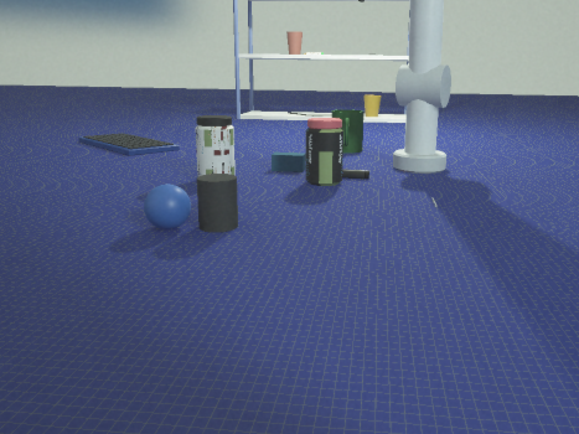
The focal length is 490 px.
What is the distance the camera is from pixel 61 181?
0.902 meters

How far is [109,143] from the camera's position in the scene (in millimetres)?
1252

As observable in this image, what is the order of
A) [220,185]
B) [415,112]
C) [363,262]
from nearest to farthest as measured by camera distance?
1. [363,262]
2. [220,185]
3. [415,112]

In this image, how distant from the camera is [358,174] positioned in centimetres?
90.9

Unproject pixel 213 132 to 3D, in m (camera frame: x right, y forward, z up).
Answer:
(-0.130, 0.848, 0.148)

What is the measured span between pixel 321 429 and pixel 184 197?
1.289 feet

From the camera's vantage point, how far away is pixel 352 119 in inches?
46.75

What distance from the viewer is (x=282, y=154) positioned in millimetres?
982

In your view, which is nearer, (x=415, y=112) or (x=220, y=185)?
(x=220, y=185)

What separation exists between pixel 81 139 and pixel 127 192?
0.640m

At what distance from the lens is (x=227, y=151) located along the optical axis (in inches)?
34.17

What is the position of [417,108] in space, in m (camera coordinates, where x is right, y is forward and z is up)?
(0.257, 0.952, 0.219)

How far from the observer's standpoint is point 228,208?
615 mm

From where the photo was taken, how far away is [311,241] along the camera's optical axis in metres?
0.584

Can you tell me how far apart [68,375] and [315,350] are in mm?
165

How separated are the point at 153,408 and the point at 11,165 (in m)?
0.920
